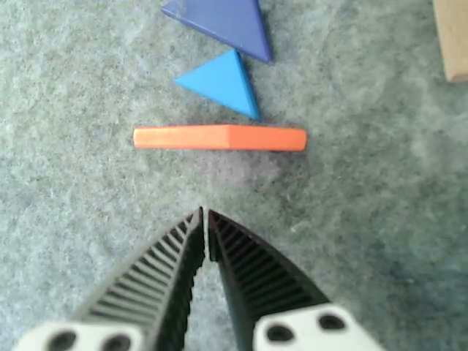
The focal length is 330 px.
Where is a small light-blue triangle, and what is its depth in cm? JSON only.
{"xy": [220, 81], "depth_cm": 16.6}
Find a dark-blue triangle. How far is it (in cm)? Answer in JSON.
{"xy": [223, 22], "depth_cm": 16.6}
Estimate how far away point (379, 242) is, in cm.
14.5
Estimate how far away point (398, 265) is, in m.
0.143
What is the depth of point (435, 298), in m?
0.138
